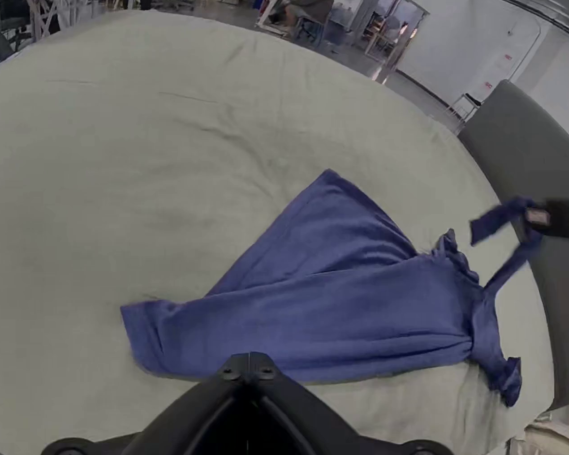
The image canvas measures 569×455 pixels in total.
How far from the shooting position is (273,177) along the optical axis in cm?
36.0

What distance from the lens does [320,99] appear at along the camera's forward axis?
62.2 cm

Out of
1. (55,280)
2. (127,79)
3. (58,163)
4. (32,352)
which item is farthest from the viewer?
(127,79)

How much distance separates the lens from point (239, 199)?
0.311m

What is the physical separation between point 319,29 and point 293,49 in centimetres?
365.1

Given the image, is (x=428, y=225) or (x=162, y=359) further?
(x=428, y=225)

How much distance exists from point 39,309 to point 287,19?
174.34 inches

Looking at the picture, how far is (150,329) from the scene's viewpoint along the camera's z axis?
0.186m

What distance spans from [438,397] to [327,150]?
443 millimetres

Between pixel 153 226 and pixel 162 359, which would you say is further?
pixel 153 226

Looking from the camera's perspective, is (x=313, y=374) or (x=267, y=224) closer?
(x=313, y=374)

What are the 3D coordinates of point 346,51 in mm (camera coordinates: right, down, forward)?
(1472, -3806, 4655)

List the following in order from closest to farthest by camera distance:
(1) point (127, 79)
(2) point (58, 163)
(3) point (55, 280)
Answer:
(3) point (55, 280), (2) point (58, 163), (1) point (127, 79)

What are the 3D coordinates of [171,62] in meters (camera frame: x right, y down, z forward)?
(-0.252, -0.403, 0.486)

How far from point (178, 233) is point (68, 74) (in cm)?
49.7

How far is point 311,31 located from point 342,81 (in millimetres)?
4134

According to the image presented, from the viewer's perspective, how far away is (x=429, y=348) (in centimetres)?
28.6

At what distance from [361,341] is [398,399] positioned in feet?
0.317

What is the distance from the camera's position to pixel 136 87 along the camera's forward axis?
380mm

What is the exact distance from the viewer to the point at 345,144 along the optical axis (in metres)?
0.509

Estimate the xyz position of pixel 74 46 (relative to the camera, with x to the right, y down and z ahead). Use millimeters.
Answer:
(-564, -541, 430)

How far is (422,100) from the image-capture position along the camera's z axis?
15.677 ft

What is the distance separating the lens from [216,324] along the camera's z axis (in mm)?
215
